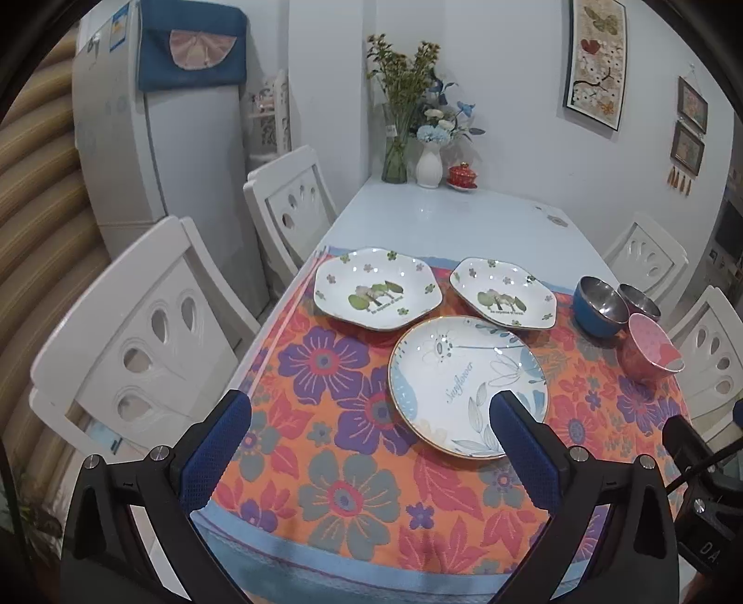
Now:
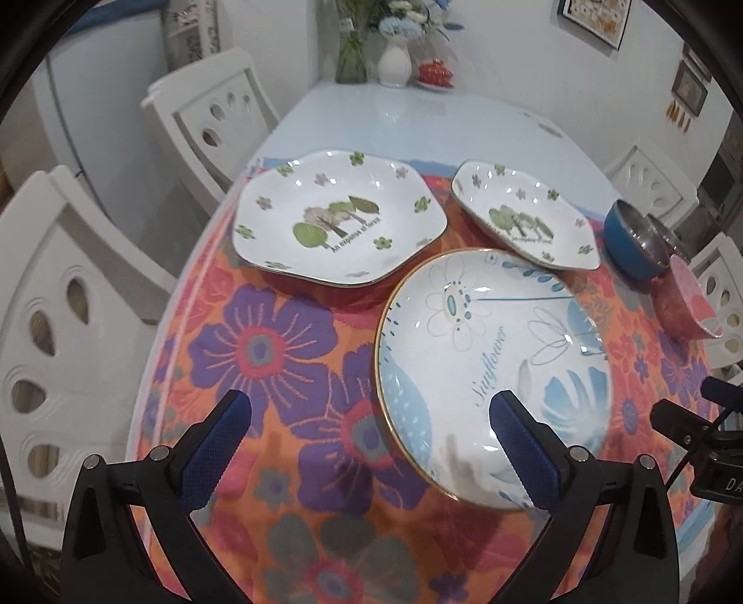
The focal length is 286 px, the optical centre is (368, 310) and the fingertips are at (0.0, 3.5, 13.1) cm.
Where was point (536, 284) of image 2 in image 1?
[498, 338]
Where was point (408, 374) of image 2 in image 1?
[408, 380]
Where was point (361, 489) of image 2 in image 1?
[372, 439]
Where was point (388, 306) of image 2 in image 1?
[399, 341]
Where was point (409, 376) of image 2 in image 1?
[408, 381]
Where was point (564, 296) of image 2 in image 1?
[518, 345]
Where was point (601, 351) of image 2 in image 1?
[542, 379]
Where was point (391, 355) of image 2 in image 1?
[398, 367]
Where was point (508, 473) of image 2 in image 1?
[464, 443]
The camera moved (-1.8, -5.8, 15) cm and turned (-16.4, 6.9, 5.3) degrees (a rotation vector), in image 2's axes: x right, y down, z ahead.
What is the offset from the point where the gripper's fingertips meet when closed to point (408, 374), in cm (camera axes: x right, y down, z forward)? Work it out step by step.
Same point in image 1: (408, 380)
Lens distortion: small
With the camera's turn undone = (408, 380) rotated by (16.4, -6.9, -5.3) degrees = (375, 294)
Disparity in y = 294 - 374 = -80 px
Pixels from centre = 294 - 310 = -16 px
Depth = (focal length * move down - pixels from centre * move ahead) / disparity = (286 * (-5.8) - (-16) * 15) / (-80) = (-1658.8 - (-240)) / (-80) = -1418.8 / (-80) = 17.7 cm
Right of the camera ≈ 2.6 cm
Down from the camera ≈ 4.1 cm
Offset = (right, down, depth) - fingertips = (2.6, 4.1, 17.7) - (0.0, 3.5, 13.1) = (2.6, 0.6, 4.6) cm
Would the fingertips close on that exact spot? no
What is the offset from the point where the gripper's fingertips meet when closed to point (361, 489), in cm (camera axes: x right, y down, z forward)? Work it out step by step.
Same point in image 1: (372, 439)
Lens distortion: too large to triangulate
Estimated depth ≈ 15.1 cm
Right of the camera ≈ -0.5 cm
Down from the camera ≈ 11.0 cm
Offset = (right, down, depth) - fingertips = (-0.5, 11.0, 15.1) - (0.0, 3.5, 13.1) = (-0.5, 7.5, 2.0) cm
Would the fingertips close on that exact spot? no
